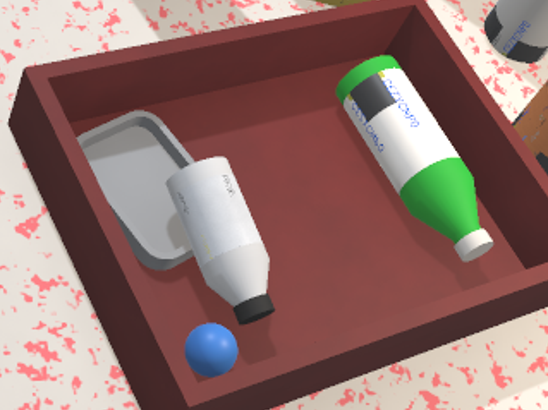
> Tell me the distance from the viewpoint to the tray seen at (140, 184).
39.8 inches
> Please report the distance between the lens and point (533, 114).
44.5 inches
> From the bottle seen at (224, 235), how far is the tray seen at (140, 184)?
4.2 inches
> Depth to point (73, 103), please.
39.4 inches
